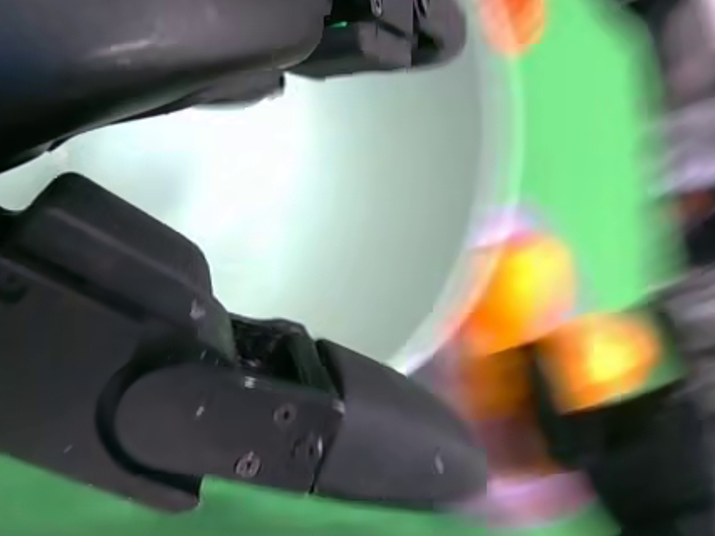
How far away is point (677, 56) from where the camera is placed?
1.729 metres

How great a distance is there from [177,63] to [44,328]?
0.106 ft

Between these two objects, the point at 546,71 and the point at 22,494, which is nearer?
the point at 22,494

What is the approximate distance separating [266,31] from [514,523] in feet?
1.296

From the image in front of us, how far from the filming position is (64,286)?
7.0 cm

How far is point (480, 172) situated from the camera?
0.254 metres

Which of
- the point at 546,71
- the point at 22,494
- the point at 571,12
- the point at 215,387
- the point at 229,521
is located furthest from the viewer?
the point at 571,12

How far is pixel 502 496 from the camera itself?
0.380 metres

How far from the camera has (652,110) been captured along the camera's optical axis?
0.766 metres

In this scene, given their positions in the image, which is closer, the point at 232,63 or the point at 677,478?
the point at 232,63

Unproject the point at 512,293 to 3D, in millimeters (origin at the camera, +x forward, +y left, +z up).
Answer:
(357, -83, -13)

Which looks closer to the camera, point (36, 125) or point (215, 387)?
point (36, 125)

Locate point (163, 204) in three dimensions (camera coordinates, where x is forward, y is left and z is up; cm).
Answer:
(24.2, 7.2, 2.4)

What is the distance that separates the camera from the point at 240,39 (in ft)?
0.214

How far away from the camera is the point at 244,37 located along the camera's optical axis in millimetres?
66

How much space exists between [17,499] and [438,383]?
0.215 metres

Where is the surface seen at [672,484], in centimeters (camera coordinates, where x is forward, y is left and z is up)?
(26.4, -12.3, -8.5)

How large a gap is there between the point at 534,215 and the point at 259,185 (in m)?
0.276

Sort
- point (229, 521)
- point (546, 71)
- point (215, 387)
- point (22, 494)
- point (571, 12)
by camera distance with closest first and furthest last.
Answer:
point (215, 387), point (22, 494), point (229, 521), point (546, 71), point (571, 12)

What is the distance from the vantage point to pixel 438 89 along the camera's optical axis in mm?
263

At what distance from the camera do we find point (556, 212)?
521 millimetres

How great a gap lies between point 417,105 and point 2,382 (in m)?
0.222

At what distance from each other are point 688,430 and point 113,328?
24.5cm
